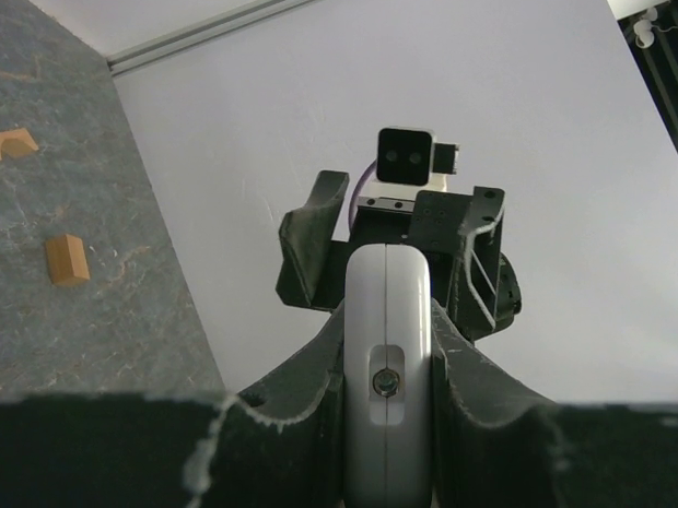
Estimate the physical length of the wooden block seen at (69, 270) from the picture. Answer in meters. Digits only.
0.056
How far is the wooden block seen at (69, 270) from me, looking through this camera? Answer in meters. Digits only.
0.492
